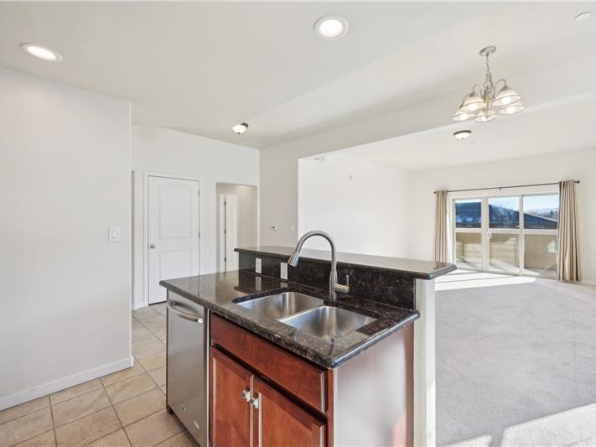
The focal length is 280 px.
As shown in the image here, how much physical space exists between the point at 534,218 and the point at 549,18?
550cm

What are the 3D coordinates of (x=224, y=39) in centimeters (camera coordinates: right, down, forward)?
(-42, -106, 162)

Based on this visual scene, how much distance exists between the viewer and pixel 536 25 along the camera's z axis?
1904 millimetres

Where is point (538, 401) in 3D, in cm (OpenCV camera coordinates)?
(168, 124, 187)

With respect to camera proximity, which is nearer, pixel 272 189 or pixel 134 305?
pixel 134 305

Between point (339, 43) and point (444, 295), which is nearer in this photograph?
point (339, 43)

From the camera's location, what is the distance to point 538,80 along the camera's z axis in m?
2.43

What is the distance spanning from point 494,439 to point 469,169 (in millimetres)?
6473

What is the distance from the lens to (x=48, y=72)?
2.01 meters

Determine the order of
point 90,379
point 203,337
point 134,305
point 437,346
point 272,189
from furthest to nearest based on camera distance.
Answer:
point 272,189 → point 134,305 → point 437,346 → point 90,379 → point 203,337

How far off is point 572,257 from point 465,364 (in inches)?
195

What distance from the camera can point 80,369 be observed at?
224cm

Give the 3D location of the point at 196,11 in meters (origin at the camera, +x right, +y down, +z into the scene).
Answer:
(-0.50, -1.06, 1.40)

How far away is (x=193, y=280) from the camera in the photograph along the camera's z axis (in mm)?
1892

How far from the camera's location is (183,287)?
169 centimetres

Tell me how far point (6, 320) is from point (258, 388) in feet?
6.59

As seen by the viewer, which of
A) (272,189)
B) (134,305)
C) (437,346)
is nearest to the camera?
(437,346)

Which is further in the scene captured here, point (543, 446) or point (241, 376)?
point (543, 446)

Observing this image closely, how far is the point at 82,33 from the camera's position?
5.20 ft

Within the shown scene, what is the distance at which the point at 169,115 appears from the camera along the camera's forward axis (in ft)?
9.66

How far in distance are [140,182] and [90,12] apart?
275 cm

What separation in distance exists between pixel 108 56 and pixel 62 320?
6.31 ft

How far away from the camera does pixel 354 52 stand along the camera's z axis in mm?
1685
